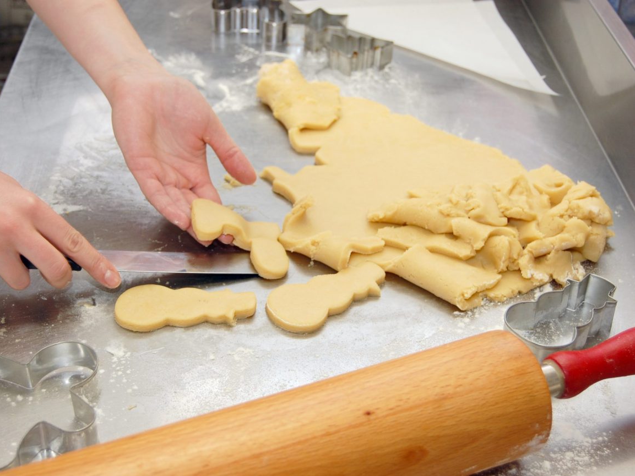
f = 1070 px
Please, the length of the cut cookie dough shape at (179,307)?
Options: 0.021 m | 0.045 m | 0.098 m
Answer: 0.098 m
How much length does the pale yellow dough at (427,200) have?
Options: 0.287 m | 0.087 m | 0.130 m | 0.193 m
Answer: 0.287 m
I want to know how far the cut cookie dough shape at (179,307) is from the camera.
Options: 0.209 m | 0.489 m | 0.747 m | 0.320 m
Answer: 0.747 m
